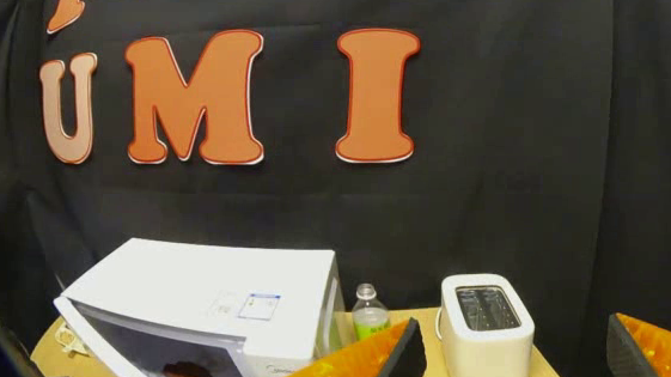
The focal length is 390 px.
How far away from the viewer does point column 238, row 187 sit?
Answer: 33.0 inches
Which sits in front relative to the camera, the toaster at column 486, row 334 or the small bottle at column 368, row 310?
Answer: The toaster
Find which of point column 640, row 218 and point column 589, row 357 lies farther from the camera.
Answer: Point column 589, row 357
